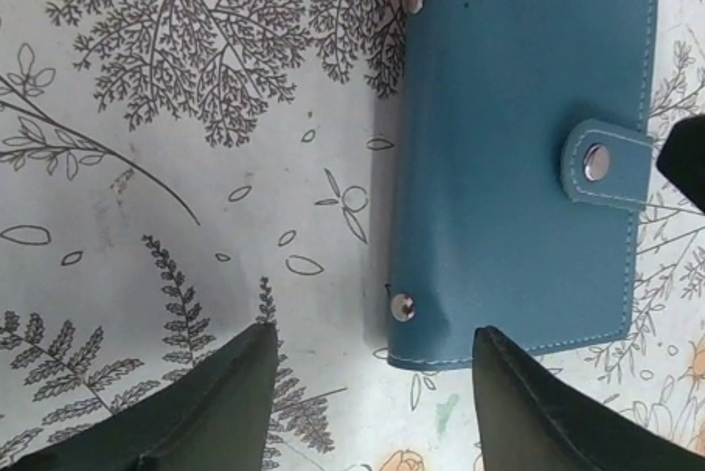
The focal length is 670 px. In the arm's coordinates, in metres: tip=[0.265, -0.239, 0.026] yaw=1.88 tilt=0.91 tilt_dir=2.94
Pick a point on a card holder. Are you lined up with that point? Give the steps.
Card holder: at (530, 34)
Spot straight below the gripper: (332, 319)
Gap right in the image ≈ 0.045 m
Gap up in the image ≈ 0.071 m
Image right, in the arm's axes = (cos(yaw), sin(yaw)) = (cos(1.88), sin(1.88)) = (-0.304, 0.953)
Image up, in the arm's axes = (-sin(yaw), cos(yaw)) = (-0.953, -0.304)
Move = gap right × image right + gap up × image up = 0.045 × (-0.304, 0.953) + 0.071 × (-0.953, -0.304) = (-0.081, 0.021) m
New position = tip + move = (0.265, -0.239) + (-0.081, 0.021) = (0.184, -0.218) m
Length of the move = √((-0.081)² + 0.021²) = 0.084 m
Lined up (within 0.02 m)? 0.084 ≥ 0.02, so no
